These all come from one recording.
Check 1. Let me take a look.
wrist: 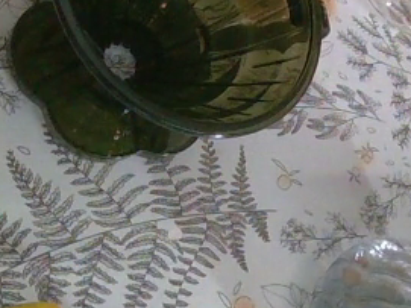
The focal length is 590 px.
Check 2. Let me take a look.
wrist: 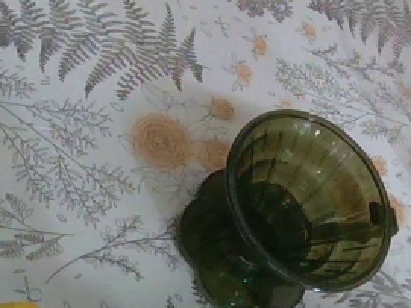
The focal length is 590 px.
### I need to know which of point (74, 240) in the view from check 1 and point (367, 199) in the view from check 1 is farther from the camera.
point (367, 199) in the view from check 1

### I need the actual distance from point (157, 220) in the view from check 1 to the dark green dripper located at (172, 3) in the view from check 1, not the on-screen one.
approx. 97 mm

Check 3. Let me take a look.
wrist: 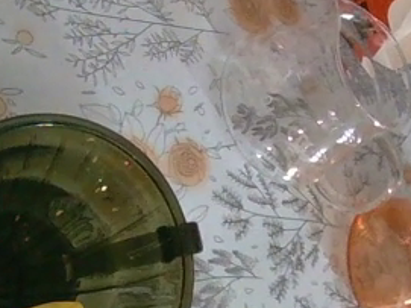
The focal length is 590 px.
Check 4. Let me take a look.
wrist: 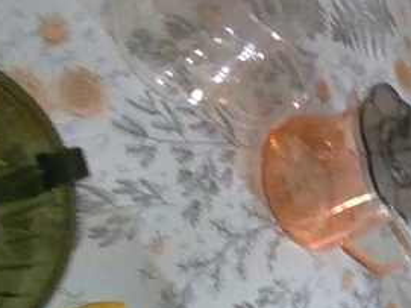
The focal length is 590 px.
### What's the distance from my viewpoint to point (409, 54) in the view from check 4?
approx. 676 mm

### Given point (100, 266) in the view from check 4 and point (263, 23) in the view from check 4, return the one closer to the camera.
point (100, 266) in the view from check 4

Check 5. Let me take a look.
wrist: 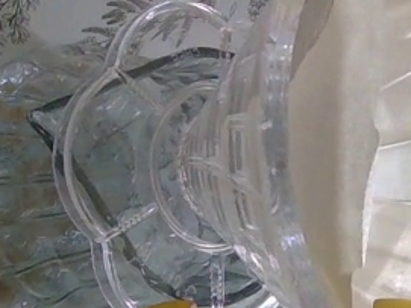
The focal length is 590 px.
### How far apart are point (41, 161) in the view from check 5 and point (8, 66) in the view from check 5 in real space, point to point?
approx. 40 mm

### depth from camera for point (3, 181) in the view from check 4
approx. 240 mm

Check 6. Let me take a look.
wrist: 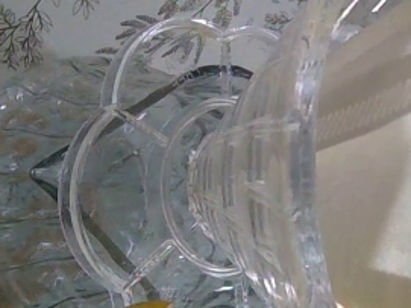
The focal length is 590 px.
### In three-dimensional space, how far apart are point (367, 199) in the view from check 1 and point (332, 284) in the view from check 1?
approx. 64 mm

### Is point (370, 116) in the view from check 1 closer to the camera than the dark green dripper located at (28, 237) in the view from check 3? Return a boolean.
false

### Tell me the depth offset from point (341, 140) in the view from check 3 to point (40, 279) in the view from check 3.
approx. -90 mm

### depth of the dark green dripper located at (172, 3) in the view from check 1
approx. 264 mm

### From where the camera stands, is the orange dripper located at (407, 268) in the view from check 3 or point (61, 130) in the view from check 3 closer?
point (61, 130) in the view from check 3

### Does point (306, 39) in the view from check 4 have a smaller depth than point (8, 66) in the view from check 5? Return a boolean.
false

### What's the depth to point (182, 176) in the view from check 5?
approx. 166 mm

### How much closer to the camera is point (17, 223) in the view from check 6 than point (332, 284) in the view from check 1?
65 mm

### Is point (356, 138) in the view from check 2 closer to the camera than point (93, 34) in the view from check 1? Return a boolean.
false

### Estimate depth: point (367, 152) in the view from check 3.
approx. 367 mm

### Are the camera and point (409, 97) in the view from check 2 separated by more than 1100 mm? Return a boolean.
false

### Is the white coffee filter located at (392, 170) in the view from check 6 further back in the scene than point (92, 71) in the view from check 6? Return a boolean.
false

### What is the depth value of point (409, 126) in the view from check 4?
approx. 363 mm

